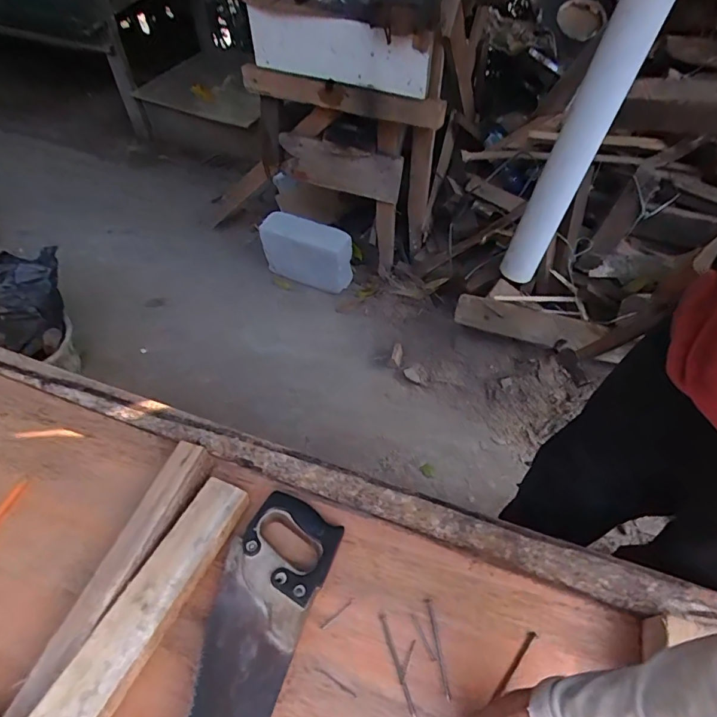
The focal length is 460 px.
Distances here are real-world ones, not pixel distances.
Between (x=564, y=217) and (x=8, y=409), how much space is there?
3.844 feet

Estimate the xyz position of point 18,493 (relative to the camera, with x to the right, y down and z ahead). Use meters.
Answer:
(-0.465, 0.184, 0.636)

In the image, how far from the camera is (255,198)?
5.150 ft

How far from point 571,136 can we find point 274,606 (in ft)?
3.39

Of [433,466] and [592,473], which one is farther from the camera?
[433,466]

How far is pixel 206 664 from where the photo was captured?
0.50 metres

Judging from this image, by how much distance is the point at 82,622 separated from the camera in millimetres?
502

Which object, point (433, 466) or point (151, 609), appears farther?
point (433, 466)

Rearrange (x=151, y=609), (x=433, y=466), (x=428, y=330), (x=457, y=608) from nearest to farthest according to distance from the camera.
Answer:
(x=151, y=609) → (x=457, y=608) → (x=433, y=466) → (x=428, y=330)

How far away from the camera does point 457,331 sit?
1.27 m

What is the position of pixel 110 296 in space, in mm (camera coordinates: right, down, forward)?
(-789, -198, 1476)

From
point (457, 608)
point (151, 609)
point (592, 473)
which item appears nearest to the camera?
point (151, 609)

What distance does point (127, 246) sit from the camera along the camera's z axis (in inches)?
59.98

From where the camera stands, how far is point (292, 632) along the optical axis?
50.8 centimetres

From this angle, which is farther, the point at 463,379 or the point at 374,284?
the point at 374,284

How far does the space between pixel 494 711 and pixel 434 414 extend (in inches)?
33.07

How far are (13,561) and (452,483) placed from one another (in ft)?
2.82

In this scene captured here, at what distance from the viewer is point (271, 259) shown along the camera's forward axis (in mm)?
1533

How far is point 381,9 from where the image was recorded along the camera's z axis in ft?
2.88

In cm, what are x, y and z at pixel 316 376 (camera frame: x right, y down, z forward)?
(-11.9, 5.0, 131.3)

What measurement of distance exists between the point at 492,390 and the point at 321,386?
1.522ft

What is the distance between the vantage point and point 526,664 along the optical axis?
1.692ft

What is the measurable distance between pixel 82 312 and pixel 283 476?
116.6 centimetres
